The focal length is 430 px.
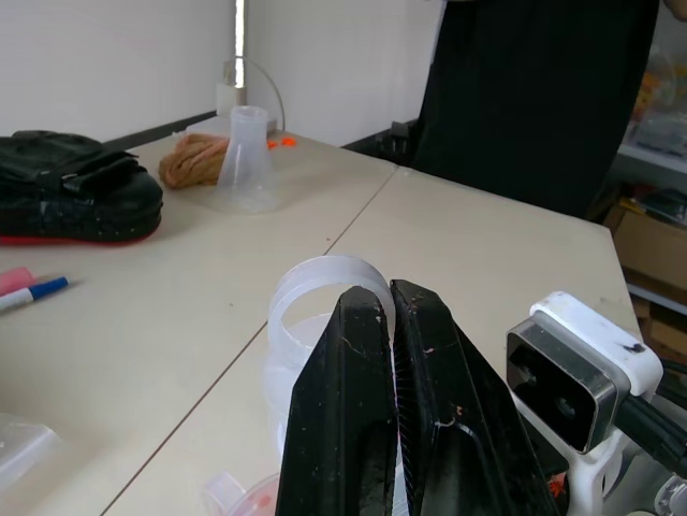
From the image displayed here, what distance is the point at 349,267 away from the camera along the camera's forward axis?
3.88 inches

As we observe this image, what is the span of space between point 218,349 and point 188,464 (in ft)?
0.344

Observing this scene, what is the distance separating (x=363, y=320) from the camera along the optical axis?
0.245 ft

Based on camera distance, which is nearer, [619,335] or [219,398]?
[619,335]

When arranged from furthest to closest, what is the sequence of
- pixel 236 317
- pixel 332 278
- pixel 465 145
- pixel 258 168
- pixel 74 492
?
pixel 465 145 → pixel 258 168 → pixel 236 317 → pixel 74 492 → pixel 332 278

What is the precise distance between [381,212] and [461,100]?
334 millimetres

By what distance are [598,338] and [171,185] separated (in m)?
0.552

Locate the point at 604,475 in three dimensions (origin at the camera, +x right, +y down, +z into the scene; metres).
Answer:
(0.100, 0.083, 0.161)

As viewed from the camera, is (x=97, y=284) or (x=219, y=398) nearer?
(x=219, y=398)

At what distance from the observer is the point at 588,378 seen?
0.137 meters

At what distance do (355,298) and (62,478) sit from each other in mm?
285

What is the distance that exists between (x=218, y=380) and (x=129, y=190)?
25.3 cm

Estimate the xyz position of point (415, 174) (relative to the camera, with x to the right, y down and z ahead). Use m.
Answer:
(0.135, -0.167, 0.810)

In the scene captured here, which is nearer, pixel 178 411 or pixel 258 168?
pixel 178 411

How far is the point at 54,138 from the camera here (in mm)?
486

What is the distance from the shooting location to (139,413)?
30.8 cm

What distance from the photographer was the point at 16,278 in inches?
15.06

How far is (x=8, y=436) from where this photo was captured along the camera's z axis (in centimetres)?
26.5

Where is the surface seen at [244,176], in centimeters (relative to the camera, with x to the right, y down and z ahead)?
(-13.4, -11.2, 55.6)

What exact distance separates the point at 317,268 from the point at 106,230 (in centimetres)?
42.2

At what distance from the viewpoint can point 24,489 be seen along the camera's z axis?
0.253 m

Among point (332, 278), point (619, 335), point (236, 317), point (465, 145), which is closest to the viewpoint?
point (332, 278)

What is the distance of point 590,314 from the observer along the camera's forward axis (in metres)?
0.152
